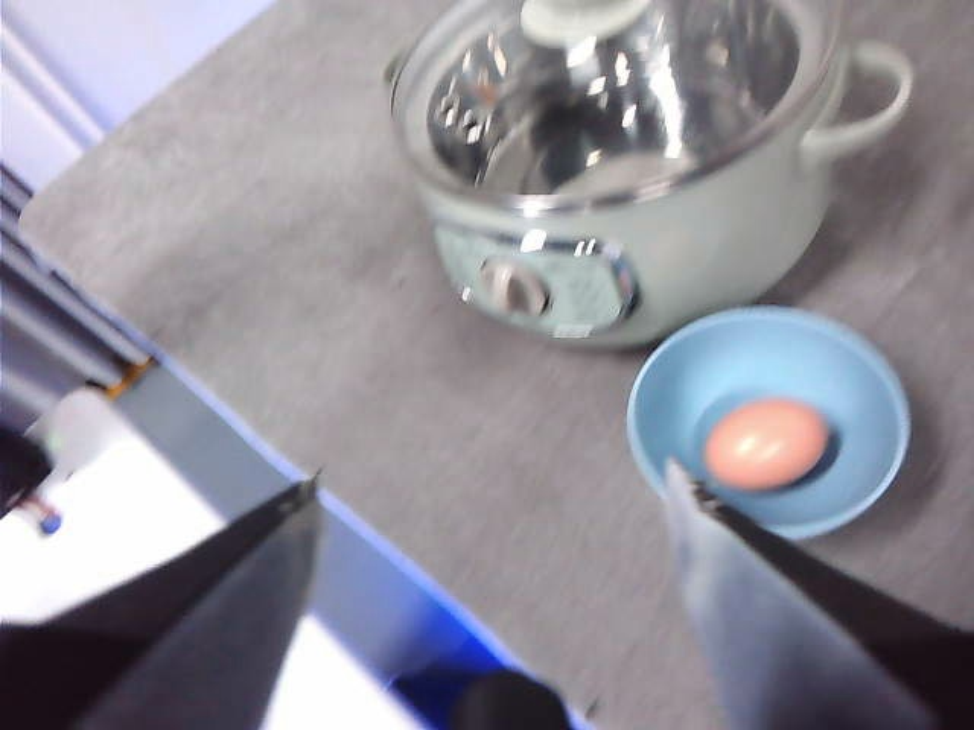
The arm's lateral step to align the jaws with the egg located at <766, 446> is 0.13 meters right.
For the fingers to line up with the plate located at <853, 382>, the hand should shift 0.17 meters right.
The camera is separated from the egg located at <766, 446> by 0.33 meters.
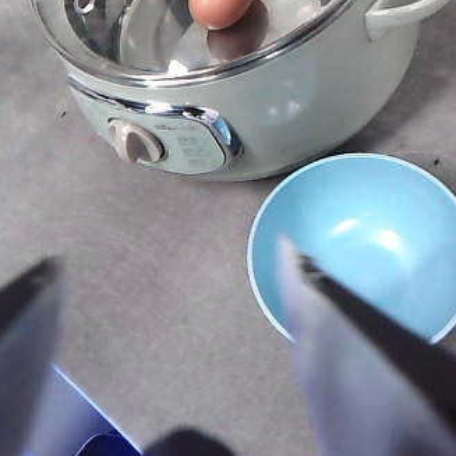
The arm's lateral step to align the jaws with the steamer located at <306, 92> is 0.07 meters right.
For the fingers to line up with the blue plate located at <364, 247>, the hand should shift 0.12 meters right.
The camera is separated from the steamer located at <306, 92> by 0.35 meters.
